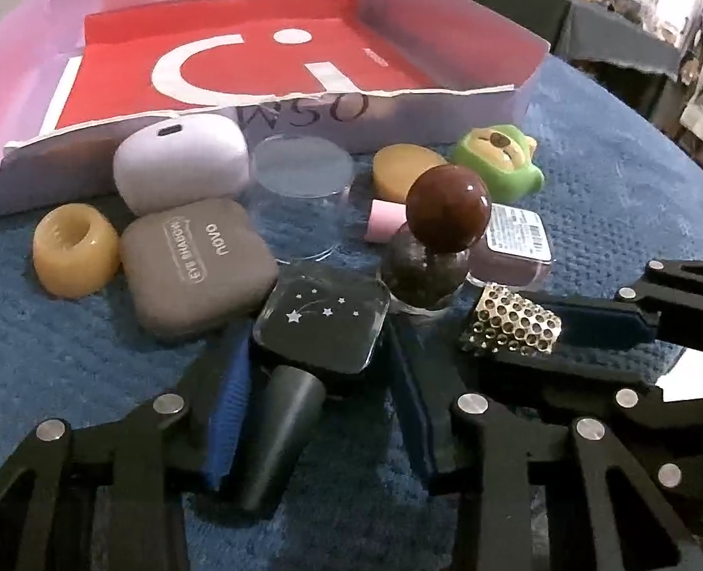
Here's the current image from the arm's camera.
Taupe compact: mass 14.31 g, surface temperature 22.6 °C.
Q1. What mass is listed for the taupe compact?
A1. 14.31 g

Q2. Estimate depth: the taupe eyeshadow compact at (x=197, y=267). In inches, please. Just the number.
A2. 4.7

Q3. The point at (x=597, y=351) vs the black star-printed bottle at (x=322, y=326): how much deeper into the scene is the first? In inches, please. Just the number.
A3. 1.2

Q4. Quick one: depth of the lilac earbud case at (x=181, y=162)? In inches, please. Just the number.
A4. 4.9

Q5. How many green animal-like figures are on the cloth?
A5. Just one

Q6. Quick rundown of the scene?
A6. Small cosmetics and trinkets, including a taupe compact, a lilac case and several bottles, are grouped on a blue textured cloth. Behind them is a purple translucent tray with a red and white liner. Black gripper parts come in from the bottom and the right.

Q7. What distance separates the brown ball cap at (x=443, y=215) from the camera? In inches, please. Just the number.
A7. 4.4

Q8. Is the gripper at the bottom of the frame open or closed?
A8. It's open, with its jaws apart.

